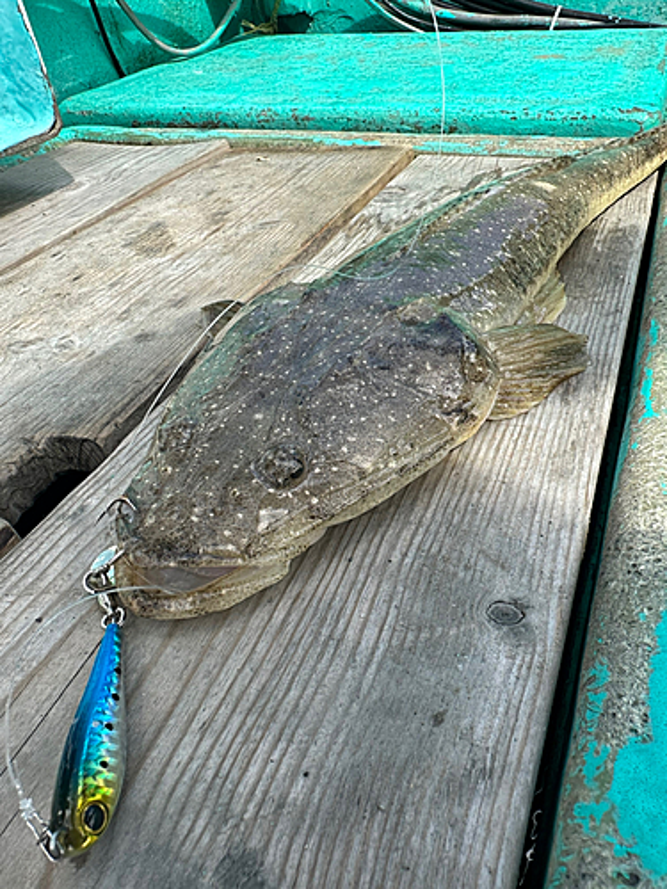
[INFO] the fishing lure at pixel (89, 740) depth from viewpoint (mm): 271
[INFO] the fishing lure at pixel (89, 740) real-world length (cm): 9
